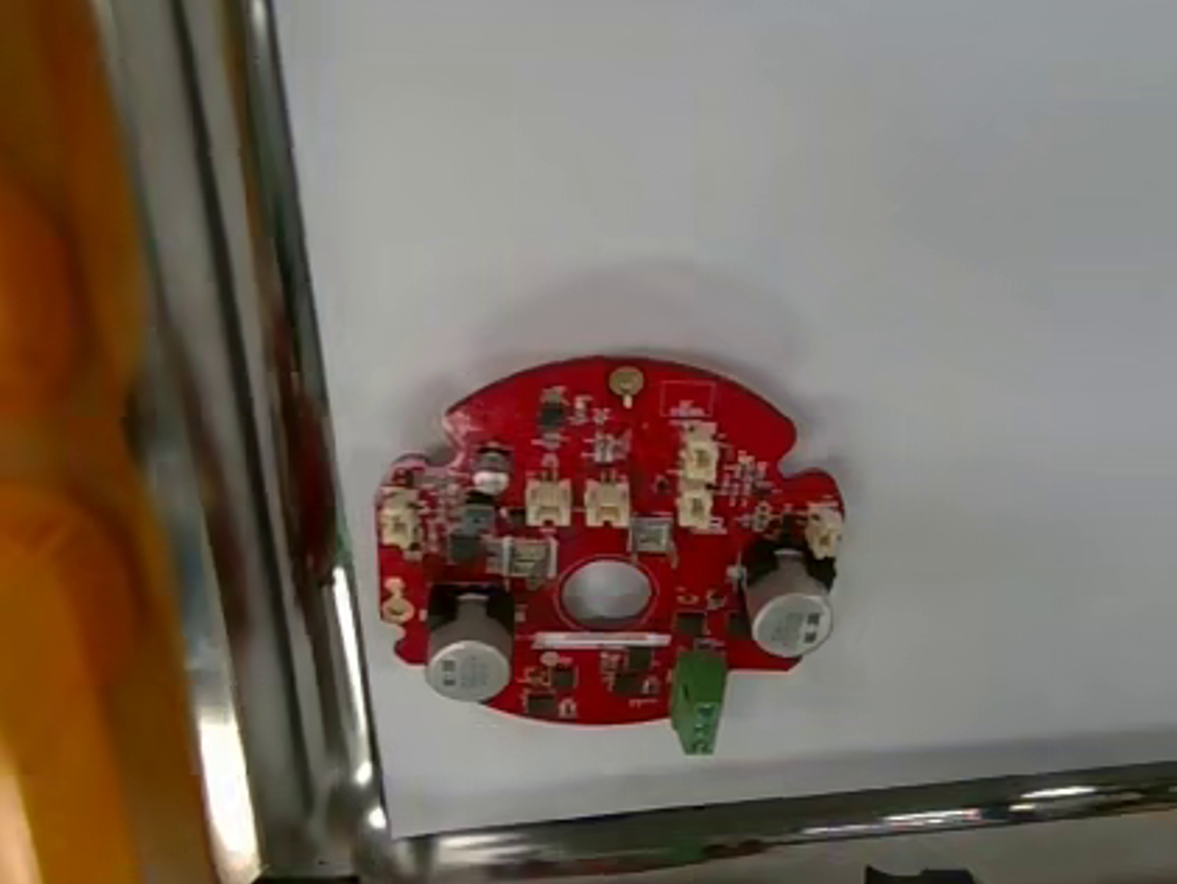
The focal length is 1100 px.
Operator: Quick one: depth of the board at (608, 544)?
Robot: Roughly 8.5 inches
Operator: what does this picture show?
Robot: a red circuit board with a hole in the middle lies on a whitish surface with shiny metal edging, and there's something orange along the left side.
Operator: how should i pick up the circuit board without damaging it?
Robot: hold it gently by its bare edges and avoid pressing or pulling on the parts mounted on it.
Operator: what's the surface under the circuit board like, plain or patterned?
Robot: it's plain and smooth, a whitish grey with no pattern on it.
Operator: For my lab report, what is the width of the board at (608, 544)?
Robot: Roughly 3.5 inches
